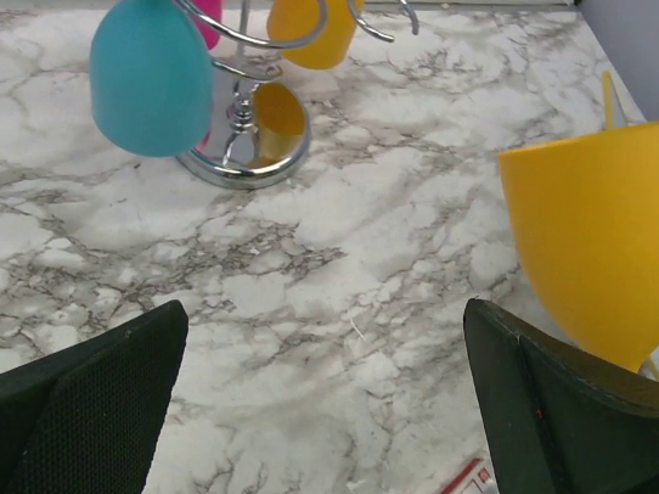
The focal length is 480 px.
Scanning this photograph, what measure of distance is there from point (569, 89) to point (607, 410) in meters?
0.739

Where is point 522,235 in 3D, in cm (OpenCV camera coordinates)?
(8.7, -0.5, 21.2)

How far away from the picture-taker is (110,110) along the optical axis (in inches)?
12.70

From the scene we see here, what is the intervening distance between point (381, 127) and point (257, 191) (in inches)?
6.91

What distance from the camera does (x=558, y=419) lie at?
3.33 inches

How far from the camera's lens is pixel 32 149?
0.434m

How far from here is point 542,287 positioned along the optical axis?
0.211 metres

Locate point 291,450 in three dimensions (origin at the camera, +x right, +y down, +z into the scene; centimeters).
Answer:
(-3.1, 16.8, 39.3)

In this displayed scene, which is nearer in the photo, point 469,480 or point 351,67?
point 469,480

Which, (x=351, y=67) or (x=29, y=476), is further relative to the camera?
(x=351, y=67)

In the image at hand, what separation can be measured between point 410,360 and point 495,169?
10.75 inches

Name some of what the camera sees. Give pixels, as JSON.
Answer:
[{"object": "wine glass rack", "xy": [244, 153]}]

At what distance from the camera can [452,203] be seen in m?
0.541

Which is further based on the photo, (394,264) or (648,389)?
(394,264)

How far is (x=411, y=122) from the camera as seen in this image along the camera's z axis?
1.879 feet

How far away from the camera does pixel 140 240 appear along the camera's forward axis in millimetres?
428

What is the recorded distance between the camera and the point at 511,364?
0.354 feet

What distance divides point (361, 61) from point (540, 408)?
56.2cm
